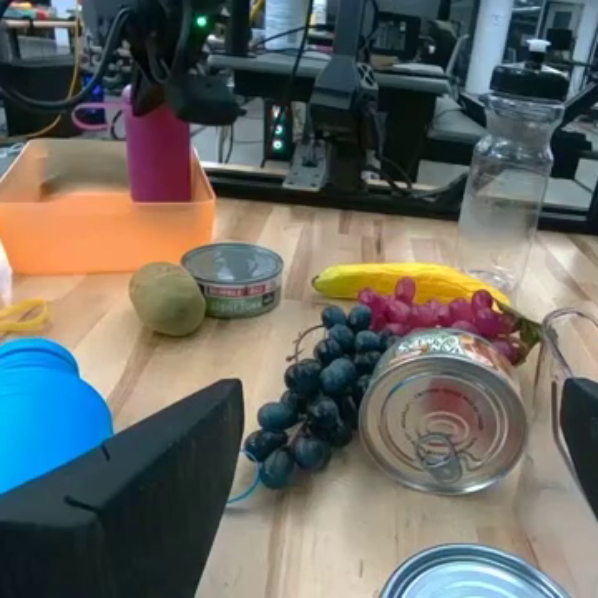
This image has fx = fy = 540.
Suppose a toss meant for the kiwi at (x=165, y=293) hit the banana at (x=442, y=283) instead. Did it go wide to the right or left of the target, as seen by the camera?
right

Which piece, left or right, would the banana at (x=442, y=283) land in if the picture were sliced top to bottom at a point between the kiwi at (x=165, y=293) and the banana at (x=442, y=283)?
right

